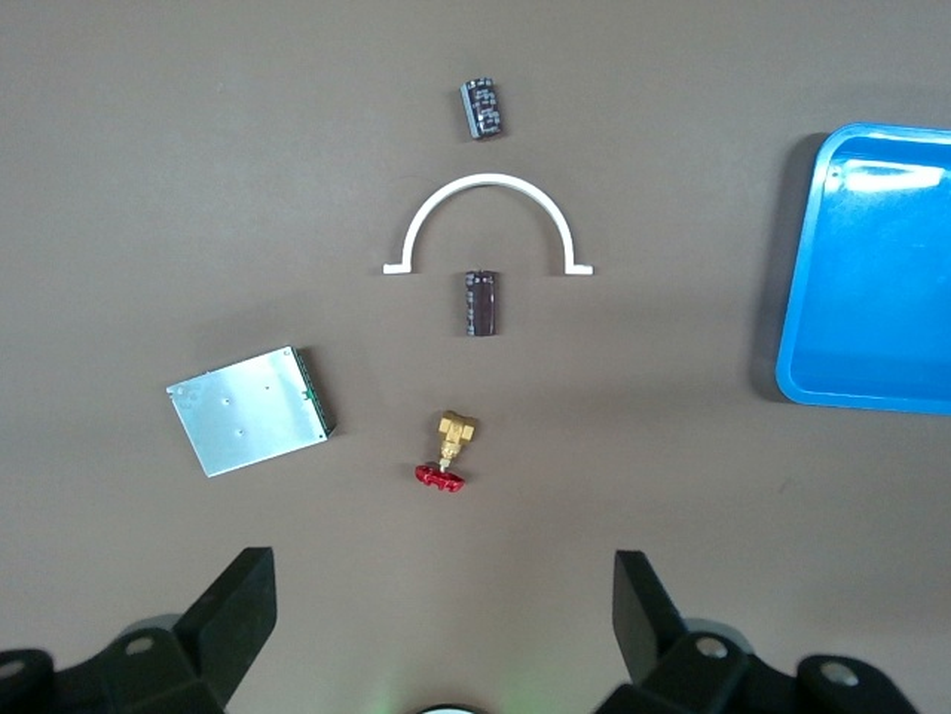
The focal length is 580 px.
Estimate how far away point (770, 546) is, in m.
0.633
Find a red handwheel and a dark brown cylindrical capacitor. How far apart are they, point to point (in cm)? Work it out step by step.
Red handwheel: at (440, 479), depth ~ 57.2 cm
Dark brown cylindrical capacitor: at (482, 301), depth ~ 54.9 cm
Difference across the image ~ 17.9 cm
Depth difference = 57.2 - 54.9 = 2.3 cm
Total distance = sqrt(difference across the image**2 + depth difference**2) = sqrt(17.9**2 + 2.3**2) = 18.0 cm
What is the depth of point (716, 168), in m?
0.549
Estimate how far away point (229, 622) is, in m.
0.124
